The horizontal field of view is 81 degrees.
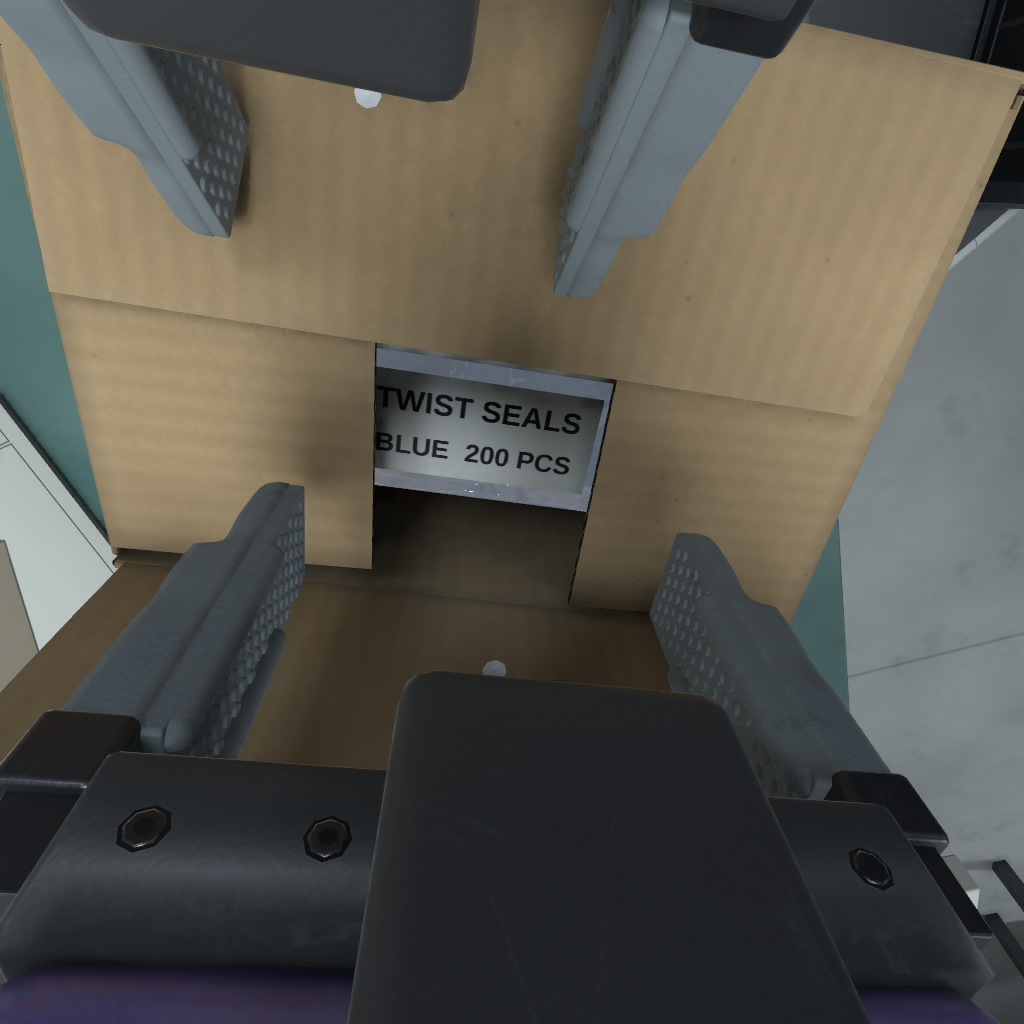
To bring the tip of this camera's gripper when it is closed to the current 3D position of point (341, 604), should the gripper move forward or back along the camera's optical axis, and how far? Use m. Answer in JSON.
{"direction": "forward", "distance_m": 0.041}

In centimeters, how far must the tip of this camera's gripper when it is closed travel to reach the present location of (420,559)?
7.8

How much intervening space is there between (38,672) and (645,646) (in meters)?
0.18

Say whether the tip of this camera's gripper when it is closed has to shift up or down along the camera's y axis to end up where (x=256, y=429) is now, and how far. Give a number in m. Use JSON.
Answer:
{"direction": "up", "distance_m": 0.036}

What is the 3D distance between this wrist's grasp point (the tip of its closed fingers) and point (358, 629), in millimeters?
60

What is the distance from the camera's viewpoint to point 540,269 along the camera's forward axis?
159 millimetres

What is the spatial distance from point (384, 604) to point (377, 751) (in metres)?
0.06

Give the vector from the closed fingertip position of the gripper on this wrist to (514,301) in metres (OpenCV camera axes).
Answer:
(0.007, -0.069, 0.005)

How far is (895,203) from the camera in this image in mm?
155

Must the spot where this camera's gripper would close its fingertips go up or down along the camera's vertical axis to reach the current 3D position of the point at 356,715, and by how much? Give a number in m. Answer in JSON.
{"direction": "down", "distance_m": 0.044}

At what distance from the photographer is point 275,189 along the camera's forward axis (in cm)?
14.8

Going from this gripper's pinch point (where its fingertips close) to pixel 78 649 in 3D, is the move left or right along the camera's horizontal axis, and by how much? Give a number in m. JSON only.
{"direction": "left", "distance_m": 0.113}

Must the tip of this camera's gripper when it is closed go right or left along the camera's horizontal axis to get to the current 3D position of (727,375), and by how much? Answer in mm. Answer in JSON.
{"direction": "right", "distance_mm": 69}

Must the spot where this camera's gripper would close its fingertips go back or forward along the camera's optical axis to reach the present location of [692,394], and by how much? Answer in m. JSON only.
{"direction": "forward", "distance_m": 0.024}

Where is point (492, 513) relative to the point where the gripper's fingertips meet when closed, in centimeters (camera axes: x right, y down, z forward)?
(-0.3, -1.0, 11.3)

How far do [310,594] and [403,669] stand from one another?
0.05 m

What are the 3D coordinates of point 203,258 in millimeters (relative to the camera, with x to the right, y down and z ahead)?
(-80, -66, 155)

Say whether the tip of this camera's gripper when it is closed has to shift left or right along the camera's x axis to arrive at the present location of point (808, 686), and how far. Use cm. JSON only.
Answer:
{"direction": "right", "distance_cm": 6.0}

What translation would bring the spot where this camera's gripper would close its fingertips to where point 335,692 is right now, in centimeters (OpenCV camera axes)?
(-4.3, 3.9, 0.8)

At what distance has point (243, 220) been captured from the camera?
15.1 centimetres
